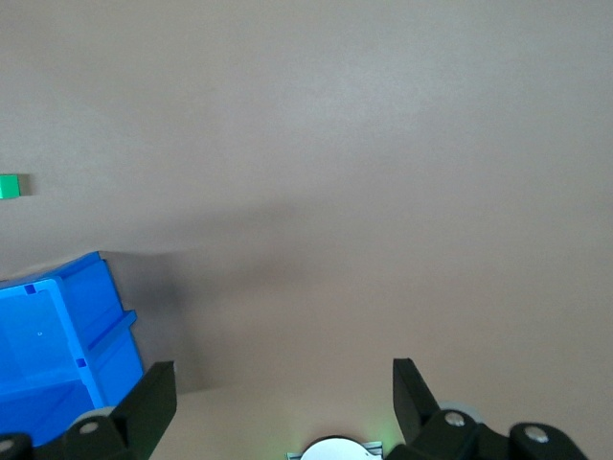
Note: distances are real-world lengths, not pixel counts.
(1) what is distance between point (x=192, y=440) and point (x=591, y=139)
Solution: 86.3 cm.
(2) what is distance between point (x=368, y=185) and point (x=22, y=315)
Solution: 63.2 cm.
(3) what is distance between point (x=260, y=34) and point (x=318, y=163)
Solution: 20.7 cm.
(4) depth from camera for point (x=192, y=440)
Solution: 70.3 cm.
